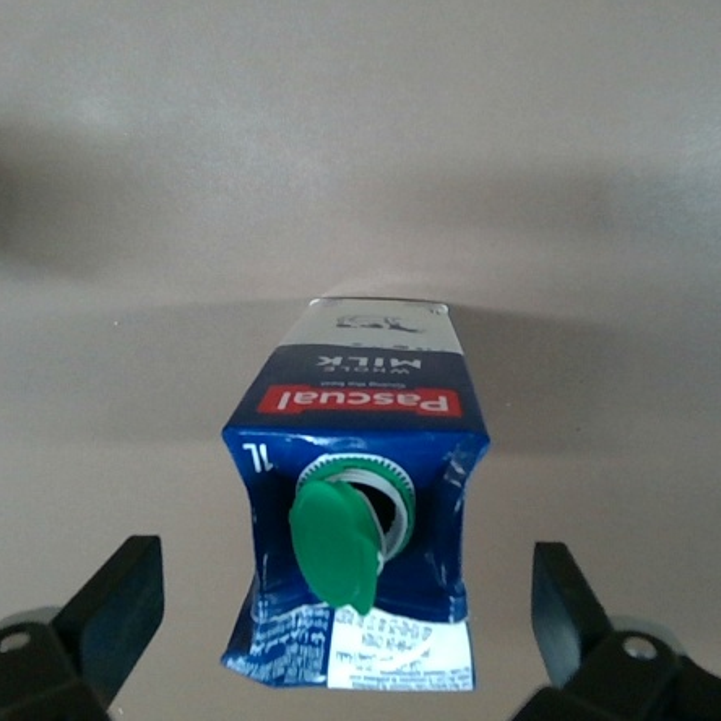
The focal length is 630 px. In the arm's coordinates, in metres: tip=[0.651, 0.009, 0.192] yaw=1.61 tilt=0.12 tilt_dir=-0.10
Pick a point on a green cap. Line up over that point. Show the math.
Green cap: at (338, 541)
Where the gripper would land: (348, 576)
Offset right in the picture ≈ 0.000 m
Offset up in the picture ≈ 0.017 m
Picture right, in the arm's axes = (cos(yaw), sin(yaw)) = (cos(1.61), sin(1.61)) = (-0.039, 0.999)
Picture up, in the arm's axes = (-sin(yaw), cos(yaw)) = (-0.999, -0.039)
Move = offset right × picture right + offset up × picture up = 0.000 × (-0.039, 0.999) + 0.017 × (-0.999, -0.039) = (-0.017, -0.001) m
New position = tip + move = (0.651, 0.009) + (-0.017, -0.001) = (0.634, 0.008) m
Length of the move = √((-0.017)² + (-0.001)²) = 0.017 m
Lined up before the move (within 0.02 m)? 0.017 < 0.02, so yes
